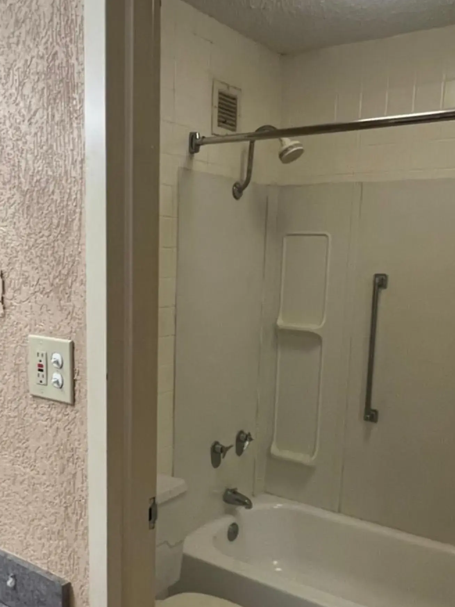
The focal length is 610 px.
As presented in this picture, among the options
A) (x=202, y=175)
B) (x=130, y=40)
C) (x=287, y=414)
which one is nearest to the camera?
(x=130, y=40)

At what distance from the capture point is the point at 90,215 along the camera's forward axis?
3.36 ft

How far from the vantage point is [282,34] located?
8.20 feet

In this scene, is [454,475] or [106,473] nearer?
[106,473]

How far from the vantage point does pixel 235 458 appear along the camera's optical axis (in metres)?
2.59

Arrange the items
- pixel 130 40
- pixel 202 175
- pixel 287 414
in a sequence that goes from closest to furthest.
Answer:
pixel 130 40, pixel 202 175, pixel 287 414

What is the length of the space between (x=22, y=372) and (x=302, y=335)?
5.67ft

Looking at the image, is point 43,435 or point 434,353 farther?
point 434,353

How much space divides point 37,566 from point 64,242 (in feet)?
2.12

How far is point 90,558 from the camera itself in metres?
1.08

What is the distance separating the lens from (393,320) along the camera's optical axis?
99.6 inches

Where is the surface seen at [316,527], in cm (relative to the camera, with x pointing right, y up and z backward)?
(40, -100, -266)

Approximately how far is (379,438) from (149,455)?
5.55 feet

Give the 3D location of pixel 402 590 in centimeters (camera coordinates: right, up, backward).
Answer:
(73, -119, -245)

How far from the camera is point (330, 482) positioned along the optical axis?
2686mm

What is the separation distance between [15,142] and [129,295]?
0.36 m

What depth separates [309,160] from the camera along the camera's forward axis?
106 inches

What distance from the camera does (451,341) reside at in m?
2.42

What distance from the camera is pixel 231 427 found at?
255 cm

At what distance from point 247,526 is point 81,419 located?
170 centimetres

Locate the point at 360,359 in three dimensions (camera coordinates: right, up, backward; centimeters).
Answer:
(56, -24, -260)

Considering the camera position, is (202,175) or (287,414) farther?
(287,414)

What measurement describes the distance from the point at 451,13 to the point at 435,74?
0.21 m
